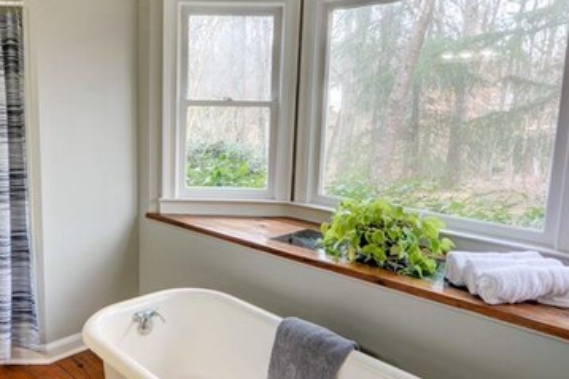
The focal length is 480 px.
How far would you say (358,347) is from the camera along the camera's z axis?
1942 millimetres

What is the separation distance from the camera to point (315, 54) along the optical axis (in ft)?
8.49

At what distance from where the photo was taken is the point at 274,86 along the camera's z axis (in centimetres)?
268

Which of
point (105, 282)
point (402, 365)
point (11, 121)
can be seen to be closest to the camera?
point (402, 365)

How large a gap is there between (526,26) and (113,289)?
239 centimetres

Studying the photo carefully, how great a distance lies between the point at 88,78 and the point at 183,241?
1005mm

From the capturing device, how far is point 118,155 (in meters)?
2.63

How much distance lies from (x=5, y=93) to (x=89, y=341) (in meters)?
1.33

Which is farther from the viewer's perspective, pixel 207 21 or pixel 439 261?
pixel 207 21

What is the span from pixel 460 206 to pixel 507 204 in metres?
0.18

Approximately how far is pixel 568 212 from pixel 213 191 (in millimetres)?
1634

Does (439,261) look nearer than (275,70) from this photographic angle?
Yes

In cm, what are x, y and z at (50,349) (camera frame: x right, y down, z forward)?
(-129, 88, 250)

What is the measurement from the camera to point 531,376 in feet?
5.40

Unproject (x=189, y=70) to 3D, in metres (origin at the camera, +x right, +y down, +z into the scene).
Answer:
(-0.54, -0.66, 2.66)

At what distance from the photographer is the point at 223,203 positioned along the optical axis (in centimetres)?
274

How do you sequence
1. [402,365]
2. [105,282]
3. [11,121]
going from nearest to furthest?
[402,365]
[11,121]
[105,282]

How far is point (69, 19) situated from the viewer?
2.30m

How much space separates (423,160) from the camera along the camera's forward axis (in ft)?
7.69

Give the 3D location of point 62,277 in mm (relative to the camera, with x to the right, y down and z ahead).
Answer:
(-1207, 481, 2482)

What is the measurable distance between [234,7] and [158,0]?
1.36ft

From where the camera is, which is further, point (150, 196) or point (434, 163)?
point (150, 196)

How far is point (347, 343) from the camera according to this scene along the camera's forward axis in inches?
71.3
